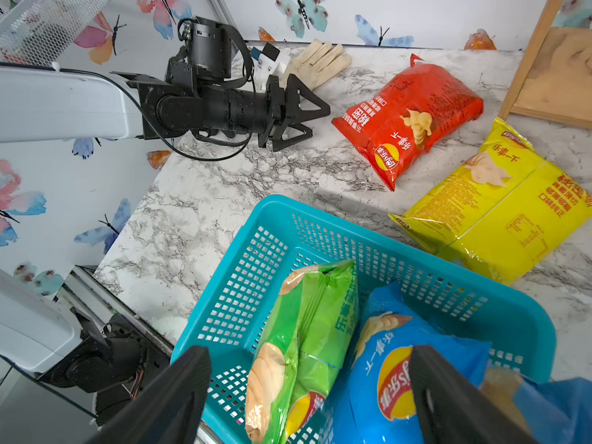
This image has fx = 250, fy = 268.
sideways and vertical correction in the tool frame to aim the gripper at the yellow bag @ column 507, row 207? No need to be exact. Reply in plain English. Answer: The in-plane displacement from the gripper axis to the yellow bag @ column 507, row 207 amounts to 24 centimeters to the right and 3 centimeters down.
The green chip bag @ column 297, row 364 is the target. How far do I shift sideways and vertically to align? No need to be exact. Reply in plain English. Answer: It needs 1 centimeter to the left and 9 centimeters down.
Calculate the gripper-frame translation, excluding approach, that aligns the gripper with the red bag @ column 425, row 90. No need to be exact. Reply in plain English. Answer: I'd say 19 centimeters to the right and 8 centimeters up.
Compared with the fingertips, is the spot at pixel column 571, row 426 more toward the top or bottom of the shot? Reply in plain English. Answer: The spot at pixel column 571, row 426 is closer to the bottom edge than the fingertips.
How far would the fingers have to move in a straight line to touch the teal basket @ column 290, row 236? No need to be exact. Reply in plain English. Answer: Estimated at 32 centimeters.
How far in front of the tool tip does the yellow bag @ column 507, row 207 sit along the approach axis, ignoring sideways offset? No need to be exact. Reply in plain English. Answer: Roughly 22 centimeters ahead of the tips.
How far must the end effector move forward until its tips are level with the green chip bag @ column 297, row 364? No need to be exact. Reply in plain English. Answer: 6 centimeters ahead.
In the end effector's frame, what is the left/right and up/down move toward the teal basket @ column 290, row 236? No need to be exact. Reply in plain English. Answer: To line the gripper up with the teal basket @ column 290, row 236 in its own frame, it should move 2 centimeters to the left and 12 centimeters down.
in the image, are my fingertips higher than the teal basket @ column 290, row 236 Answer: No.
